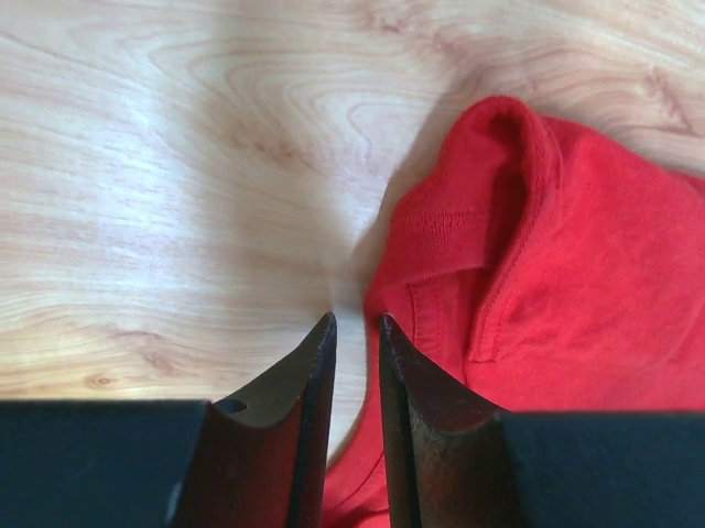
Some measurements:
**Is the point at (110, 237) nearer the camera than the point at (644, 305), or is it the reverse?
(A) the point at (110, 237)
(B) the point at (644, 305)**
A

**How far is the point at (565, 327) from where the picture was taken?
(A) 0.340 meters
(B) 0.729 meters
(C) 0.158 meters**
C

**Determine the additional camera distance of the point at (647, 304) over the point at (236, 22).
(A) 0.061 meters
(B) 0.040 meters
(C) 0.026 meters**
A

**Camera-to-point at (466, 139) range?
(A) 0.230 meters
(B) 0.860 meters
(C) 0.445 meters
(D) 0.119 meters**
D

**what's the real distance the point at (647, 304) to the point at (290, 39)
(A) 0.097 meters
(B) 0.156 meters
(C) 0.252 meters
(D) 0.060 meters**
B

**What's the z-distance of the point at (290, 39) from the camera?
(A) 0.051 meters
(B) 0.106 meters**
B

